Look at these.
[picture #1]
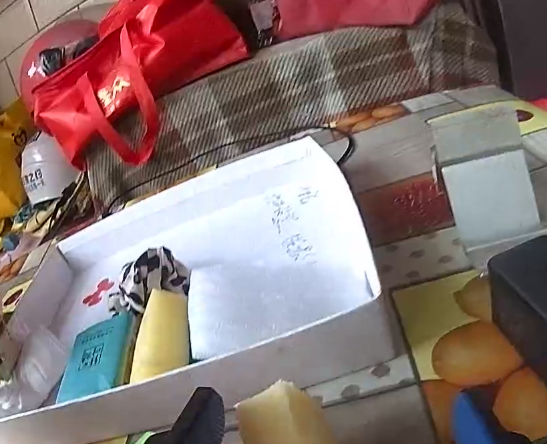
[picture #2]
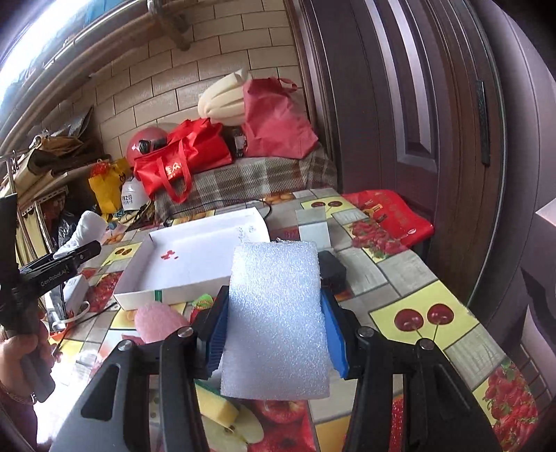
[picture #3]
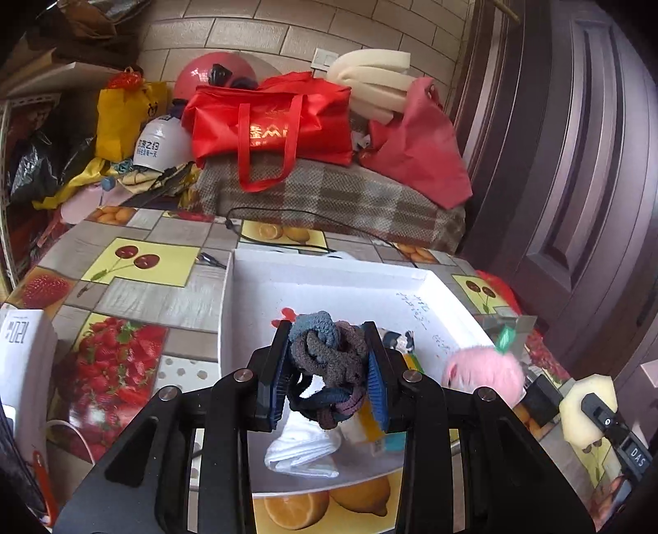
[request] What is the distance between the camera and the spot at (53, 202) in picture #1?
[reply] 81.9 cm
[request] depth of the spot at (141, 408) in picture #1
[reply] 18.1 cm
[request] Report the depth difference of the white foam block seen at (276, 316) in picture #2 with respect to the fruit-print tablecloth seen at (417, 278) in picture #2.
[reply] -15.8 cm
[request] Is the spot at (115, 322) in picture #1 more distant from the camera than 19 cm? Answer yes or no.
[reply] Yes
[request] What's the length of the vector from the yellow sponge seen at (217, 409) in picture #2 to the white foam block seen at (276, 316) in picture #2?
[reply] 11.6 cm
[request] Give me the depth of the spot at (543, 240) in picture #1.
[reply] 15.9 cm
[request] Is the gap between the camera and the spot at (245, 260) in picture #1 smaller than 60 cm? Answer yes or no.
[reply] Yes
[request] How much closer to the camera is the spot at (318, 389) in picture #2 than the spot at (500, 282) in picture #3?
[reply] 60.9 cm
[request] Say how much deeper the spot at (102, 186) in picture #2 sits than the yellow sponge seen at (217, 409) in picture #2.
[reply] 61.6 cm
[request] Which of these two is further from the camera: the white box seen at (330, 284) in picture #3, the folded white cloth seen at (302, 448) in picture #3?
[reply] The white box
